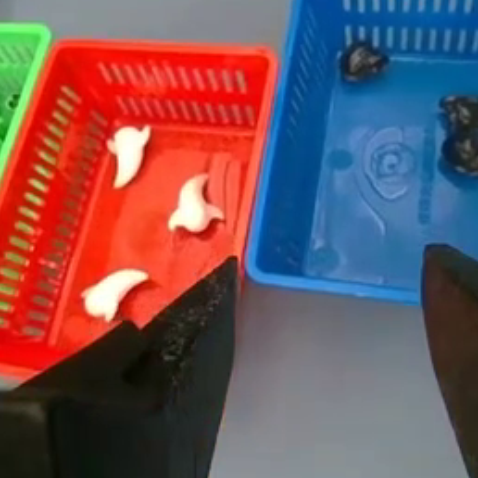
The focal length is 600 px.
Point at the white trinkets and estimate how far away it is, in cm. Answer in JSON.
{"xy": [191, 208], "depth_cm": 28.8}
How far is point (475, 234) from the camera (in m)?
0.270
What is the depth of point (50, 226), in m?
0.286
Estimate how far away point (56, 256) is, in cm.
28.9
